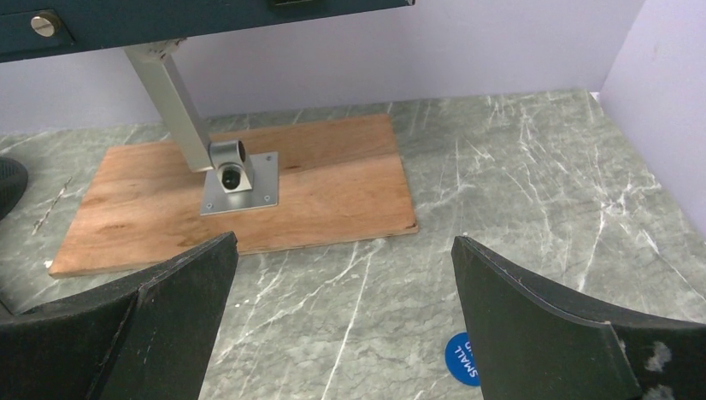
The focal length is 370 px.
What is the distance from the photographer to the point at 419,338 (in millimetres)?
369

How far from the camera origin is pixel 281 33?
0.535 metres

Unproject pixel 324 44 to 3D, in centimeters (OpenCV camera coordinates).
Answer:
(-4.3, -23.1, 54.9)

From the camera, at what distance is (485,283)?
4.34 inches

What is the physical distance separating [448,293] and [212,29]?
1.074 ft

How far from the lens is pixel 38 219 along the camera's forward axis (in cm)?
50.7

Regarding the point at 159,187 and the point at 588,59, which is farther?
the point at 588,59

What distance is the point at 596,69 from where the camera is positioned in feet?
1.911

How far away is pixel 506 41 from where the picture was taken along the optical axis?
54.9 centimetres

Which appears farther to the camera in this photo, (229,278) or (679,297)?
(679,297)

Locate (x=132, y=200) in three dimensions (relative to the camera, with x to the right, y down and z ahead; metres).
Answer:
(-0.298, 0.000, 0.501)

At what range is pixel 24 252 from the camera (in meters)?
0.473

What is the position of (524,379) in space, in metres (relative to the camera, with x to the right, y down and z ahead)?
(0.040, 0.041, 0.085)

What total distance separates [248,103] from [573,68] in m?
0.531

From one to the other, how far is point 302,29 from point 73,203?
40.8 centimetres

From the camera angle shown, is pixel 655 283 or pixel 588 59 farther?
pixel 588 59

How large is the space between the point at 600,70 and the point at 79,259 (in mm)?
791

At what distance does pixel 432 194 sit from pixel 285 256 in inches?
8.05

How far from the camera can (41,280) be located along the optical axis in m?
0.445

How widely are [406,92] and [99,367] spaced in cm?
59.4

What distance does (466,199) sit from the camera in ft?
1.561

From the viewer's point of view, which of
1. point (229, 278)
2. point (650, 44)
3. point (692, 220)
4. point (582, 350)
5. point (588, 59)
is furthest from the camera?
point (588, 59)

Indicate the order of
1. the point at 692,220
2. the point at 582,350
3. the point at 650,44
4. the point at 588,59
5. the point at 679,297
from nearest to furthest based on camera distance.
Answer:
the point at 582,350 → the point at 679,297 → the point at 692,220 → the point at 650,44 → the point at 588,59
